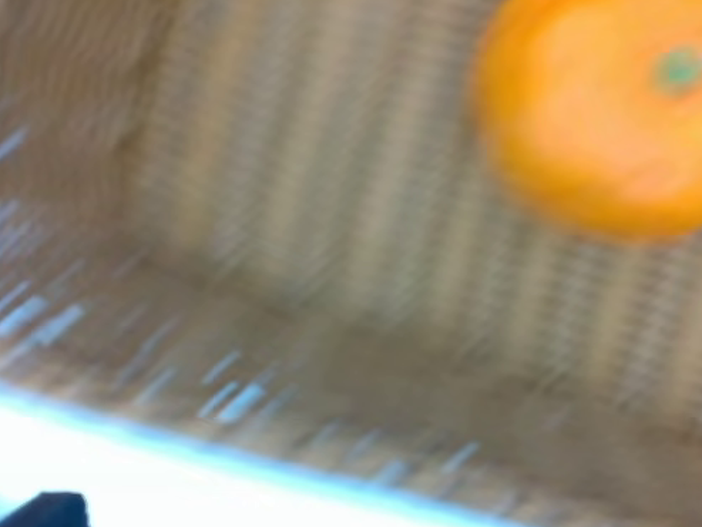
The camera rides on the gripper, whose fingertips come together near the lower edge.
(1) depth of the orange
Options: 20.7 cm | 6.2 cm | 11.4 cm
Solution: 20.7 cm
(2) For pointing straight at the orange, is the needed shift up or down in the camera frame?
Options: down | up
Solution: up
(3) lateral offset of the orange from the gripper fingers?
Options: right 5.6 cm | left 5.6 cm
Solution: right 5.6 cm
